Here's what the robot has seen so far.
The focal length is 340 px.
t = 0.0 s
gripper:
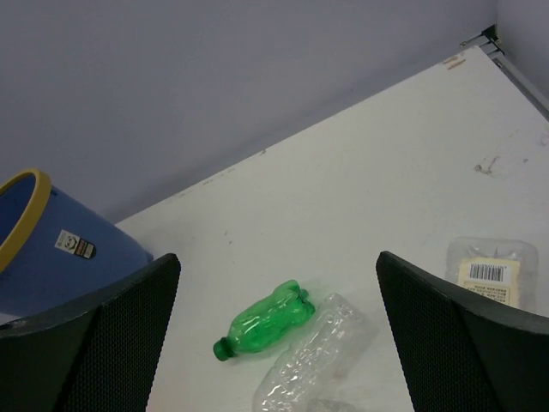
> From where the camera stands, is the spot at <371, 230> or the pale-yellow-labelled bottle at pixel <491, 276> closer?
the pale-yellow-labelled bottle at pixel <491, 276>
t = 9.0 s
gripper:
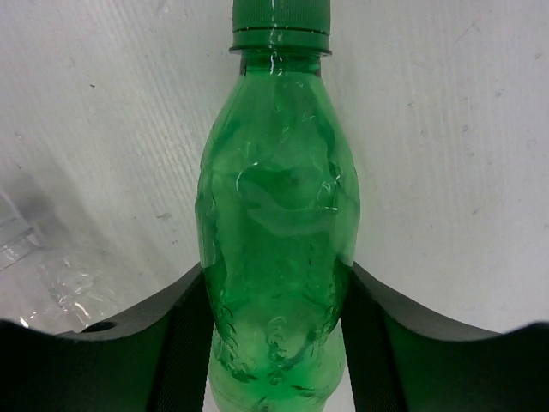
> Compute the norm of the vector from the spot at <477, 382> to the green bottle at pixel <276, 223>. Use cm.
6.4 centimetres
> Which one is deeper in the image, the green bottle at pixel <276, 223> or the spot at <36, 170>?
the spot at <36, 170>
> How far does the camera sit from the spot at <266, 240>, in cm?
10.2 centimetres
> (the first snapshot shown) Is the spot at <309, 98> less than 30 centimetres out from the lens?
no
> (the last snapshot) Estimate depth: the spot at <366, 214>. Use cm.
16.9 centimetres
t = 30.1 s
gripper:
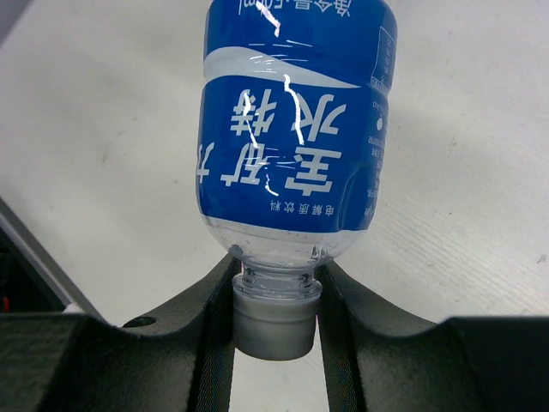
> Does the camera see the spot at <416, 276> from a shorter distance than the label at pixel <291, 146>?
no
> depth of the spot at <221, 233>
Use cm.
9.8 centimetres
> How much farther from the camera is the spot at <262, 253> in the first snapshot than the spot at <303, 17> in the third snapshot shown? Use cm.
50.3 centimetres
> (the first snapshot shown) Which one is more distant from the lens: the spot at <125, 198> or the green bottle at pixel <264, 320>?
the spot at <125, 198>
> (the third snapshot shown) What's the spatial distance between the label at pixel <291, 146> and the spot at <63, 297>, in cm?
35.2 centimetres
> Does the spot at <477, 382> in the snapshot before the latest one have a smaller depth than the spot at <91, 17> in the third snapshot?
yes
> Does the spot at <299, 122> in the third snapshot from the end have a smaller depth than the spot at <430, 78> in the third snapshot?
no
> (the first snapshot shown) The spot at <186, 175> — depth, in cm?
82.6 centimetres
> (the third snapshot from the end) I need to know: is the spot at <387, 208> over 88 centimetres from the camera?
no
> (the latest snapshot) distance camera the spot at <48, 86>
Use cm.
40.8 centimetres
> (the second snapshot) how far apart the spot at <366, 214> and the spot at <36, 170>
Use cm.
15.8 centimetres
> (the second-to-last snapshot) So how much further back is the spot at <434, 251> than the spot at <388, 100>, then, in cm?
2.9 centimetres
